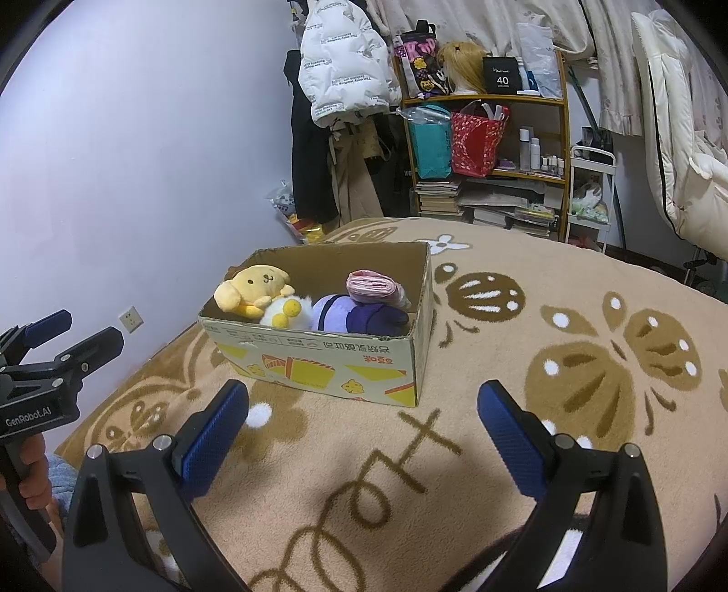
Question: Which way must the yellow dog plush near (253, 286) move to reach the pink rolled cloth near (371, 284), left or right?
Answer: right

Question: Assess: is the pink rolled cloth near (371, 284) narrow enough for a finger spread of 4 cm?
Answer: yes

Question: What displacement of the purple plush near (358, 313), in camera-frame left/right, up/down and forward/back, would make it coincide with the yellow dog plush near (253, 286)? Report lengths in cm. A rough figure will do.
Answer: 12 cm left, then 3 cm up, then 4 cm forward

